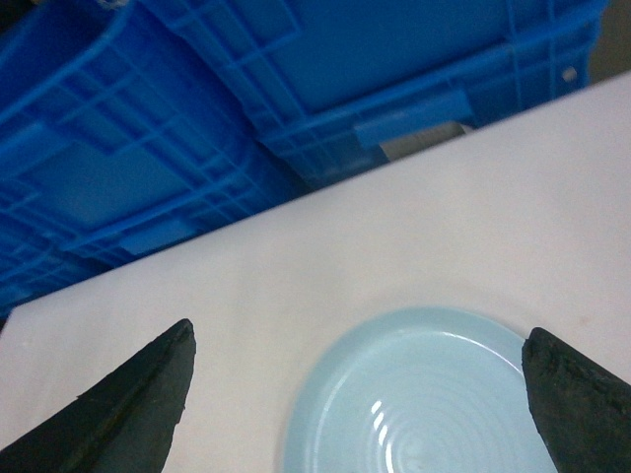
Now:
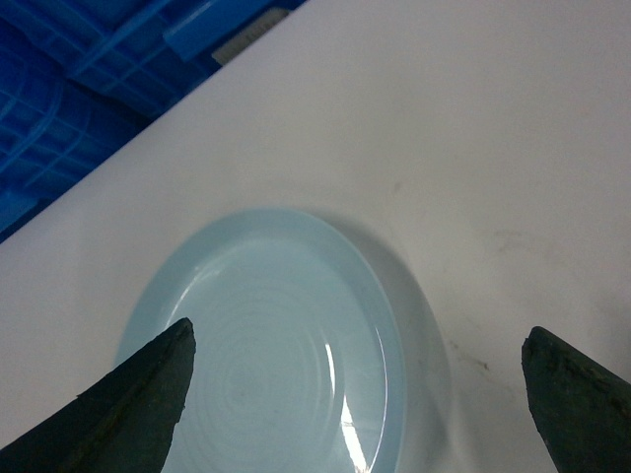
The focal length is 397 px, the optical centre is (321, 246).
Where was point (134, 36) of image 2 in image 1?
[328, 122]
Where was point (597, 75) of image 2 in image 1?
out of view
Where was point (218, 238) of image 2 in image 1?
[392, 319]
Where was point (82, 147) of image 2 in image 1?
[249, 196]
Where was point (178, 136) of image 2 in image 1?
[347, 211]
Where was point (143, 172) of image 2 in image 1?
[306, 234]
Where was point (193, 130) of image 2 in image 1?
[363, 210]
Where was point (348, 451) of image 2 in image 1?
out of view
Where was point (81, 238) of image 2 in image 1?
[234, 276]
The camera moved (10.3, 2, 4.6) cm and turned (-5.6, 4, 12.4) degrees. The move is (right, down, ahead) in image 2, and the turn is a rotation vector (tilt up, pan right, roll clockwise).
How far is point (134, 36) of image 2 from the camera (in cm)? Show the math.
Same point in image 1: (328, 122)
Lens distortion: small
With the camera's turn undone = (328, 122) rotated by (5.6, -4, -12.4) degrees = (268, 82)
Parallax in x = 268 - 134 = 134 px
Pixels from centre = 268 - 321 = -53 px
Depth = (focal length · move right - pixels from centre · move ahead) / parallax = (397 · 10.3 - (-53) · 4.6) / 134 = (4089.1 - (-243.8)) / 134 = 4332.9 / 134 = 32.3 cm
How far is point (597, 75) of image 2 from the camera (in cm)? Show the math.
Same point in image 1: out of view, so can't triangulate
Estimated depth ≈ 16.9 cm
